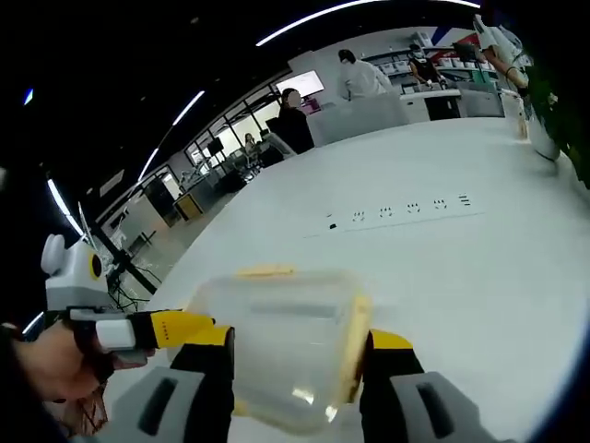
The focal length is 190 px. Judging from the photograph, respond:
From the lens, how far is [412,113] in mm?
1667

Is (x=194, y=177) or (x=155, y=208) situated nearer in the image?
(x=194, y=177)

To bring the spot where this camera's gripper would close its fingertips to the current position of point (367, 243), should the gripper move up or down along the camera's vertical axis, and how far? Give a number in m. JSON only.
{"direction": "up", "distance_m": 0.048}

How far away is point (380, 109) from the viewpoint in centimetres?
62.7

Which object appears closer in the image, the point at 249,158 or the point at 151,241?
the point at 249,158

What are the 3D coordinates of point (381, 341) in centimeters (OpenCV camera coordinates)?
(4.5, 5.5, 8.6)

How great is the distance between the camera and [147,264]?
145.57 inches

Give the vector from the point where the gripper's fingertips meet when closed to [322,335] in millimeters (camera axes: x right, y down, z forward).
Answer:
(10, 29, 24)

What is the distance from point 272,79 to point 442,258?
587.0 centimetres

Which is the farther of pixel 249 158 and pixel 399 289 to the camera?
pixel 249 158

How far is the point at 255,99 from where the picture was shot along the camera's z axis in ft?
14.66

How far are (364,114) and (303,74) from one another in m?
2.22

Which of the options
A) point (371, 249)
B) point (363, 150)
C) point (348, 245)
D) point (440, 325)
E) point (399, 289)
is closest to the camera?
point (440, 325)

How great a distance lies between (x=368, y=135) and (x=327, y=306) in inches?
29.10

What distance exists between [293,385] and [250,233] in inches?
13.10

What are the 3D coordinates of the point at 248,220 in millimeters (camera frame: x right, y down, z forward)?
(-124, -45, 487)

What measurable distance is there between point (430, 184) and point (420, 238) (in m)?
0.13

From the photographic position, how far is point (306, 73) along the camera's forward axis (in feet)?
6.55

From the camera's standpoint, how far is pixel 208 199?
4.63 meters

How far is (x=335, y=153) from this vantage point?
0.63m

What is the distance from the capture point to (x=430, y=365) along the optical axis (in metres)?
0.10

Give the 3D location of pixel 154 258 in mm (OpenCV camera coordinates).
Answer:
(-3456, 516, 3779)

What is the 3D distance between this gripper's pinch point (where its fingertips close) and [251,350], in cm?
8.8

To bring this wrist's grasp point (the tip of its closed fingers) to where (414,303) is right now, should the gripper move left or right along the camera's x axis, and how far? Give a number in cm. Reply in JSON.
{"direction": "right", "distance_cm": 9.5}

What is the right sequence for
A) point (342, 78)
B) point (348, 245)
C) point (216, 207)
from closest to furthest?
point (348, 245), point (342, 78), point (216, 207)

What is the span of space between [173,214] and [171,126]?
2.98m

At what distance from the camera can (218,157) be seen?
4.98 m
